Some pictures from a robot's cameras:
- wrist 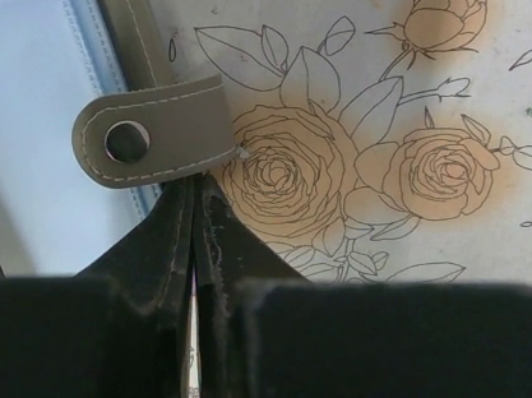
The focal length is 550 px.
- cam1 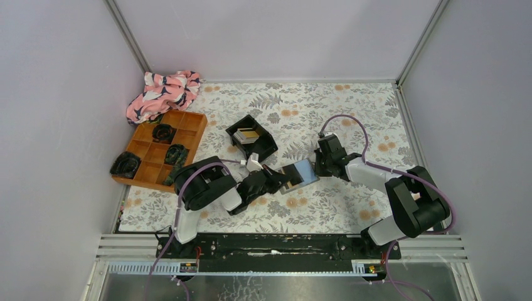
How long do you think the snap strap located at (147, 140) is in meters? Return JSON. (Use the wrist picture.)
{"answer_m": 0.039}
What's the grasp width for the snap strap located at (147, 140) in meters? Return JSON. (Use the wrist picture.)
{"answer_m": 0.022}
